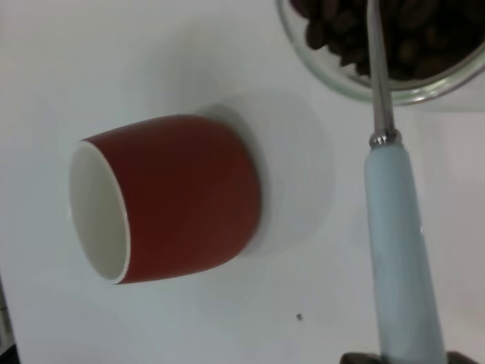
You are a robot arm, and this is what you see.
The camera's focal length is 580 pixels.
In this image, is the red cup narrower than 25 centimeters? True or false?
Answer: True.
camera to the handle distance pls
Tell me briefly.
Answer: It's roughly 11.6 centimeters from the lens.
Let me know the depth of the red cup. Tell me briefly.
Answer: Its depth is about 29.5 centimeters.
